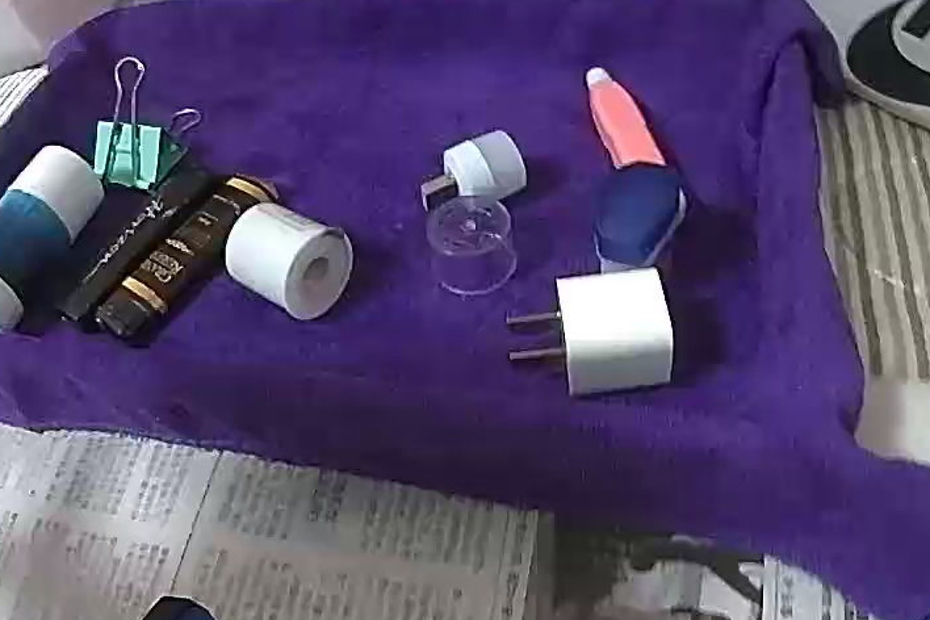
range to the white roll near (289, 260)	23 cm
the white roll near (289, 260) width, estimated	3 cm
